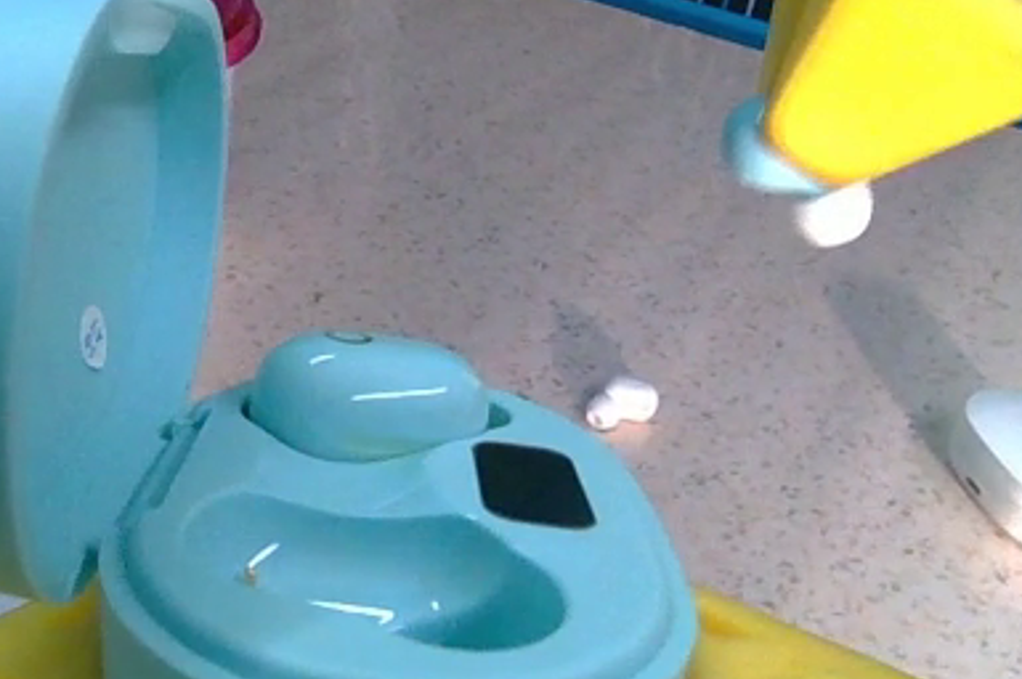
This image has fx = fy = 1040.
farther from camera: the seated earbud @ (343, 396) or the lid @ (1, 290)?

The seated earbud.

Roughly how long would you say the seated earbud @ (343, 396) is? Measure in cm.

~1.9cm.

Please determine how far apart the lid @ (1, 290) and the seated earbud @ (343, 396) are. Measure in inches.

~1.4in.

